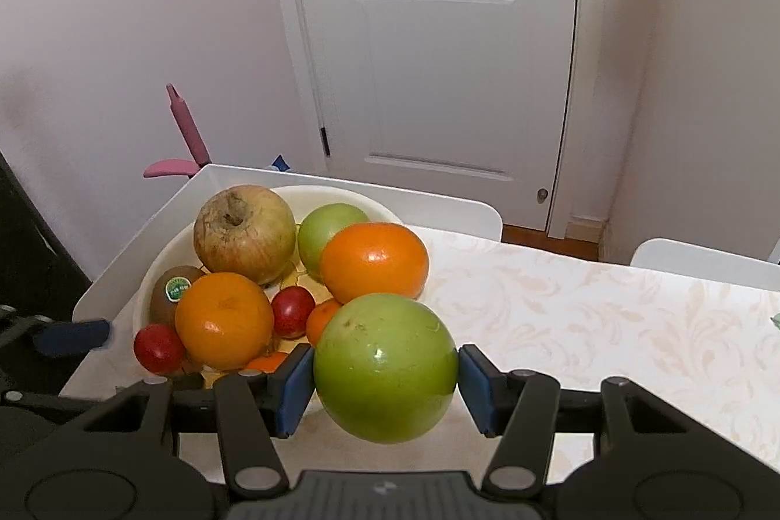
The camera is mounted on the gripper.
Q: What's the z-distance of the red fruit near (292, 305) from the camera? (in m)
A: 0.257 m
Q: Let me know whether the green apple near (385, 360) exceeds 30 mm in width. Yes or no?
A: yes
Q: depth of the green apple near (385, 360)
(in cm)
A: 11.7 cm
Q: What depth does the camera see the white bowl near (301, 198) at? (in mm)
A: 341 mm
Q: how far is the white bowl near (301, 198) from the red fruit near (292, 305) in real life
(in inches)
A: 4.5 in
